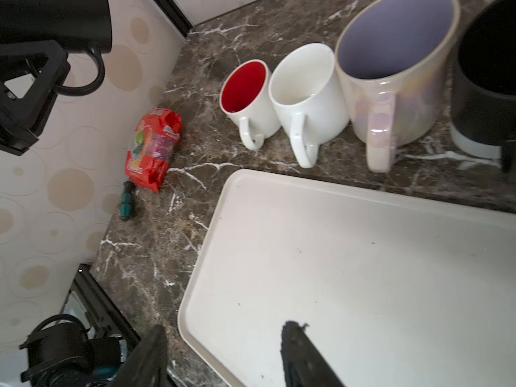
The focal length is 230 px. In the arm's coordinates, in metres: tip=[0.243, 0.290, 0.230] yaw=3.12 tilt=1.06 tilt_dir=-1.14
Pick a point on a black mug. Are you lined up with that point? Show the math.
Black mug: at (489, 92)
Spot straight below the gripper: (342, 323)
Error right in the image ≈ 0.142 m
Error up in the image ≈ 0.135 m
Image right, in the arm's axes = (cos(yaw), sin(yaw)) = (cos(3.12), sin(3.12)) = (-1.000, 0.022)
Image up, in the arm's axes = (-sin(yaw), cos(yaw)) = (-0.022, -1.000)
Move = error right × image right + error up × image up = 0.142 × (-1.000, 0.022) + 0.135 × (-0.022, -1.000) = (-0.145, -0.132) m
New position = tip + move = (0.243, 0.290) + (-0.145, -0.132) = (0.098, 0.158) m
Length of the move = √((-0.145)² + (-0.132)²) = 0.196 m
Lined up (within 0.02 m)? 0.196 ≥ 0.02, so no
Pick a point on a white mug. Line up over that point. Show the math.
White mug: at (251, 115)
Spot straight below the gripper: (342, 323)
Error right in the image ≈ -0.054 m
Error up in the image ≈ 0.253 m
Image right, in the arm's axes = (cos(yaw), sin(yaw)) = (cos(3.12), sin(3.12)) = (-1.000, 0.022)
Image up, in the arm's axes = (-sin(yaw), cos(yaw)) = (-0.022, -1.000)
Move = error right × image right + error up × image up = -0.054 × (-1.000, 0.022) + 0.253 × (-0.022, -1.000) = (0.048, -0.254) m
New position = tip + move = (0.243, 0.290) + (0.048, -0.254) = (0.291, 0.036) m
Length of the move = √(0.048² + (-0.254)²) = 0.258 m
Lined up before moving (within 0.02 m)? 0.258 ≥ 0.02, so no
